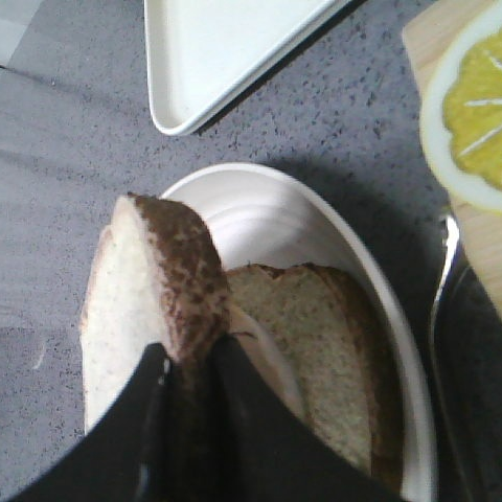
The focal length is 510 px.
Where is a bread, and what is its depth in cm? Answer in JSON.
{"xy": [321, 321], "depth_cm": 16.6}
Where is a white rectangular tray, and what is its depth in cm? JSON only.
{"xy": [209, 47], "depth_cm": 28.4}
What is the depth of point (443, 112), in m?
0.14
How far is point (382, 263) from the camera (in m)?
0.18
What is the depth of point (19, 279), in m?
0.51
